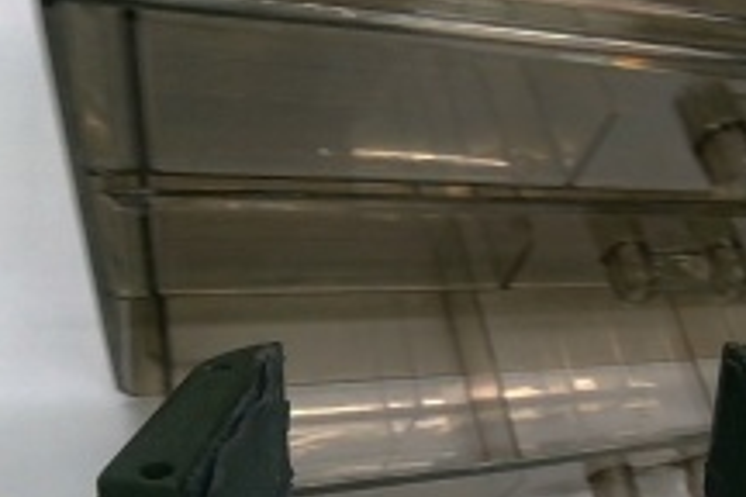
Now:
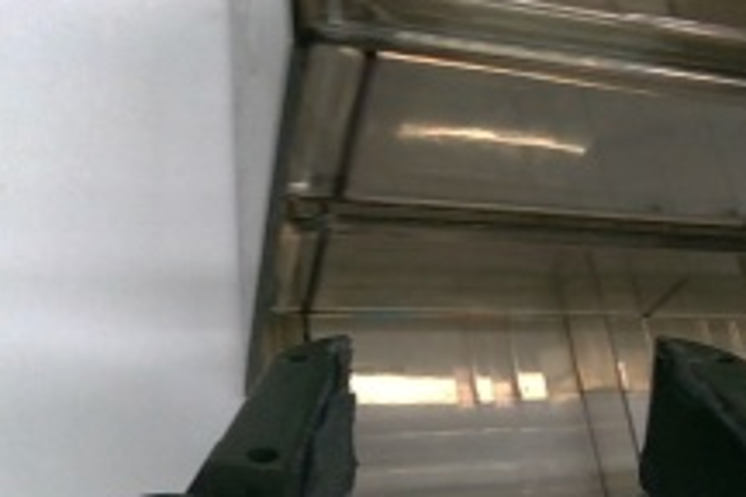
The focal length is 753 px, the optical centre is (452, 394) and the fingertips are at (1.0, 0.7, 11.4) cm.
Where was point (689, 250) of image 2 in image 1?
[528, 215]
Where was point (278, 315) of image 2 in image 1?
[130, 302]
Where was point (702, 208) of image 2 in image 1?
[521, 169]
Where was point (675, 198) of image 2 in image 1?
[491, 159]
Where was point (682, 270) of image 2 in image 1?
[527, 238]
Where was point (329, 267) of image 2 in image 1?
[162, 246]
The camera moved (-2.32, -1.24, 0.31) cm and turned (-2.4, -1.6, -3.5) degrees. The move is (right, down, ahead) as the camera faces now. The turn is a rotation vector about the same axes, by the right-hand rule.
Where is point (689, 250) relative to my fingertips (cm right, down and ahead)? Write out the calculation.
In image 1: (528, 215)
Lens distortion: small
Corrected for the turn = (528, 215) rotated by (2.4, 1.6, 3.5) degrees = (562, 186)
Disparity in x = 562 − 689 = -127 px
Pixels from centre = 562 − 452 = 110 px
Depth = (focal length × move right − pixels from centre × move ahead) ÷ disparity = (753 × (-2.32) − 110 × 0.31) ÷ (-127) = (-1746.96 − 34.1) ÷ (-127) = -1781.06 ÷ (-127) = 14.0 cm
Right of the camera = (x − centre x) × depth ÷ focal length = (689 − 452) × 14.0 ÷ 753 = 4.4 cm
Down from the camera = (y − centre y) × depth ÷ focal length = (250 − 394) × 14.0 ÷ 753 = -2.7 cm
Offset = (right, down, depth) − fingertips = (4.4, -2.7, 14.0) − (1.0, 0.7, 11.4) = (3.4, -3.4, 2.6) cm
Between the fingers? no
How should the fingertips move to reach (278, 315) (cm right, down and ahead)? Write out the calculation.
In image 1: (130, 302)
Lens distortion: small
Corrected for the turn = (130, 302) rotated by (2.4, 1.6, 3.5) degrees = (160, 252)
Disparity in x = 160 − 278 = -118 px
Pixels from centre = 160 − 452 = -292 px
Depth = (focal length × move right − pixels from centre × move ahead) ÷ disparity = (753 × (-2.32) − (-292) × 0.31) ÷ (-118) = (-1746.96 − (-90.52)) ÷ (-118) = -1656.44 ÷ (-118) = 14.0 cm
Right of the camera = (x − centre x) × depth ÷ focal length = (278 − 452) × 14.0 ÷ 753 = -3.2 cm
Down from the camera = (y − centre y) × depth ÷ focal length = (315 − 394) × 14.0 ÷ 753 = -1.5 cm
Offset = (right, down, depth) − fingertips = (-3.2, -1.5, 14.0) − (1.0, 0.7, 11.4) = (-4.2, -2.2, 2.6) cm
Between the fingers? no
